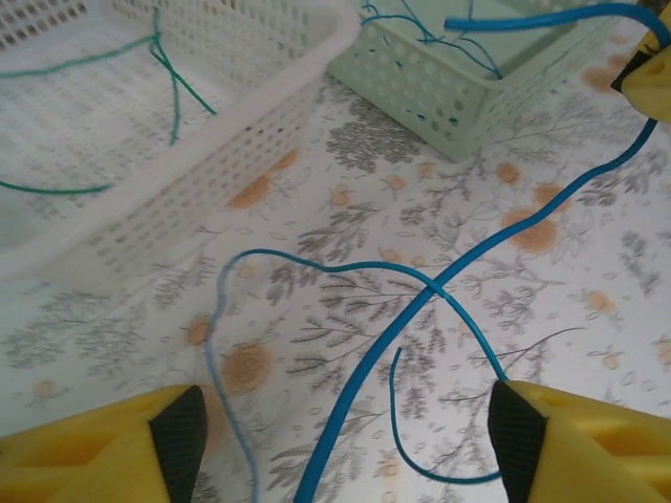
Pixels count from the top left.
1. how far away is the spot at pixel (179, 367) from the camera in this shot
9.5 inches
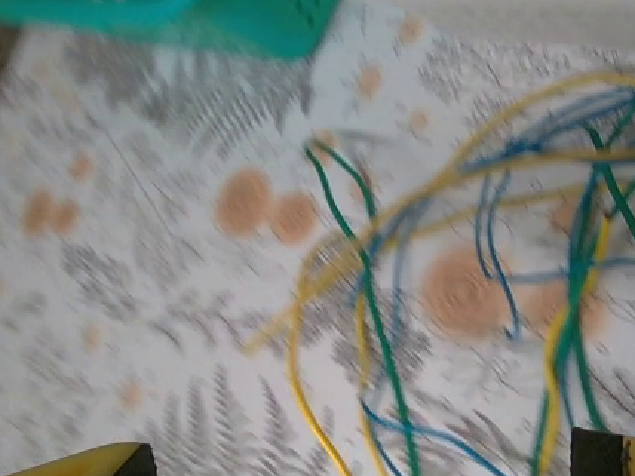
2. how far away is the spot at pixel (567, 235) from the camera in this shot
8.8 inches
